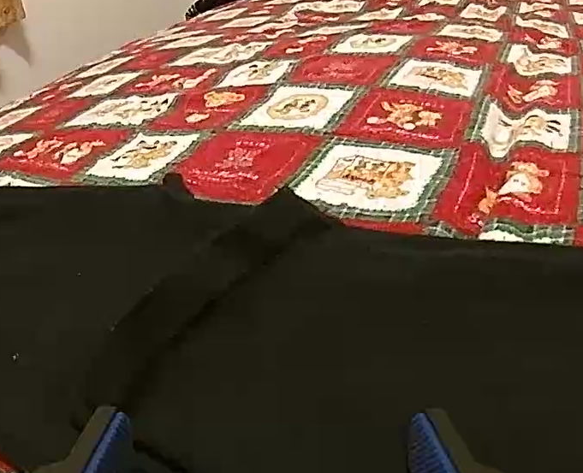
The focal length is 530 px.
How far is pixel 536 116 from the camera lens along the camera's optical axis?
0.344 metres

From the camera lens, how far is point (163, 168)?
360 mm

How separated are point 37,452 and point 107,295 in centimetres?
7.3

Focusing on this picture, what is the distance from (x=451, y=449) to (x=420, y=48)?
0.496 m

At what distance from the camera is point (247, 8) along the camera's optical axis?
1.002 m

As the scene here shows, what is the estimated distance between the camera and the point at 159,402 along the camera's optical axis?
146 millimetres

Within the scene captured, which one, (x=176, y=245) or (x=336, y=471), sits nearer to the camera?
(x=336, y=471)

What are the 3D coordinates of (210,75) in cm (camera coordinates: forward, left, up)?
(56.4, 8.9, 18.0)

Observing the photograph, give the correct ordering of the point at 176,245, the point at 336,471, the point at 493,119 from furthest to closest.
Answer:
the point at 493,119, the point at 176,245, the point at 336,471

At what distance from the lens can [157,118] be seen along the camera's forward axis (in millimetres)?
467

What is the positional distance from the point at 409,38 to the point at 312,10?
15.97 inches

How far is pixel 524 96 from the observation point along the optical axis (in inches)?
15.06

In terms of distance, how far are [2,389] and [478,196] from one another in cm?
24.3

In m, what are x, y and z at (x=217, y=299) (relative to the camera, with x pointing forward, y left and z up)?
(0.171, 0.024, -0.021)

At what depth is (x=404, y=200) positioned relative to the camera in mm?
274

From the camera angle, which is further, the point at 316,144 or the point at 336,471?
the point at 316,144

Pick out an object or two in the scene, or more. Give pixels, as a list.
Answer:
- black pants (433, 356)

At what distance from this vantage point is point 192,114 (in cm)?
45.2
